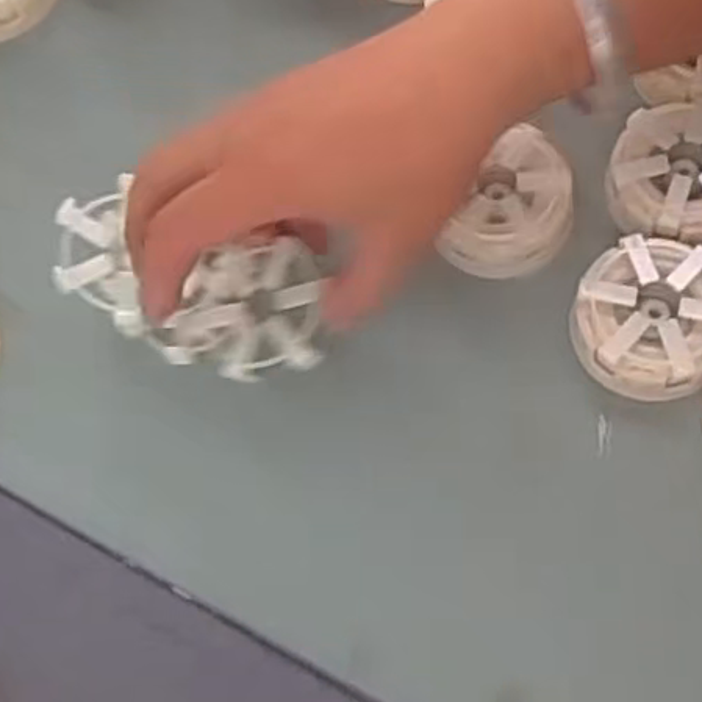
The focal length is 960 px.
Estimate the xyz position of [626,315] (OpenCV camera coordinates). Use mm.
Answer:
(108, -14, 367)

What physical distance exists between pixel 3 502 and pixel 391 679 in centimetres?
17.2

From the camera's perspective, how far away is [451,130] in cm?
32.9

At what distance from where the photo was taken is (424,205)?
1.123 ft

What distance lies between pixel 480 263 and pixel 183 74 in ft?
0.63

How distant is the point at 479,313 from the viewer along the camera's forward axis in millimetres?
416

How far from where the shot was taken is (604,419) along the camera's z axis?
1.247ft

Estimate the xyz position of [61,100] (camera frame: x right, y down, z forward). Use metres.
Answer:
(-0.140, -0.122, 0.477)

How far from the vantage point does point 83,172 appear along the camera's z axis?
0.47 m

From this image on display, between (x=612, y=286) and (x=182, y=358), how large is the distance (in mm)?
180

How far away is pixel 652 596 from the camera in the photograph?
36.1 cm

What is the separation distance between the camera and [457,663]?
0.37 meters

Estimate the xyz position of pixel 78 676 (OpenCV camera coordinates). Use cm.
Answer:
(-10.1, 12.1, 37.4)

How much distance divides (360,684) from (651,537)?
12.5 centimetres

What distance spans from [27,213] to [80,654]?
0.654 ft

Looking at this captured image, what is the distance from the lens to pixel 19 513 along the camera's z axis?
0.40 metres

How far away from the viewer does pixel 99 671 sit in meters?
0.37
